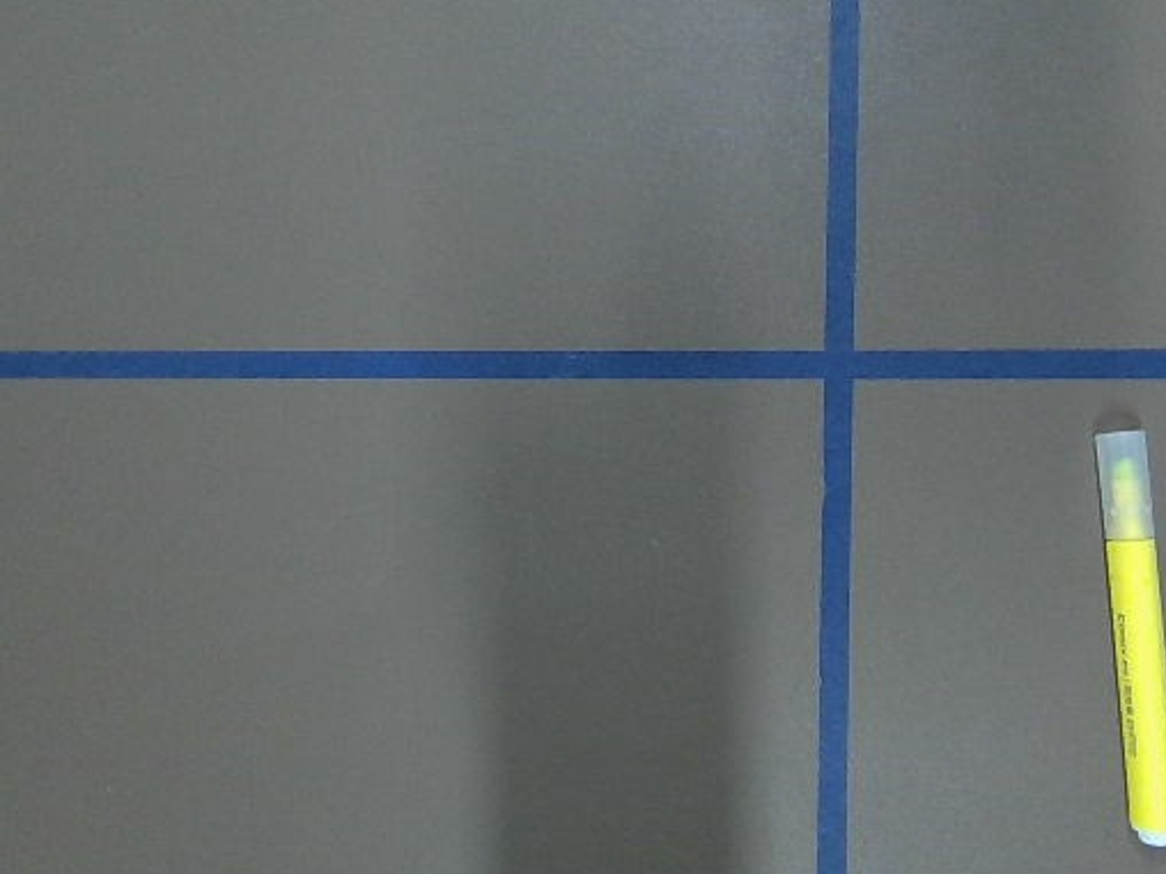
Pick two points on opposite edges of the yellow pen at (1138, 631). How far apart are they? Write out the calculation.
Real size ≈ 13.4 cm
Endpoints: (1120, 431), (1158, 844)
Apparent size = √((1158 - 1120)² + (844 - 431)²) = 415 px
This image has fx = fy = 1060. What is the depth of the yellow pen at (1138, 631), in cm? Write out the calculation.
Distance = focal length · real size / apparent size = 1060 · 13.4 / 415 = 34.2 cm
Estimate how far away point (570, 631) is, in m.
0.374
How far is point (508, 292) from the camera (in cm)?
37.9
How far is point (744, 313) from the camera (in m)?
0.370
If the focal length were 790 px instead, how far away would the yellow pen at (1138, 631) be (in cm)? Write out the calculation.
Distance = focal length · real size / apparent size = 790 · 13.4 / 415 = 25.5 cm
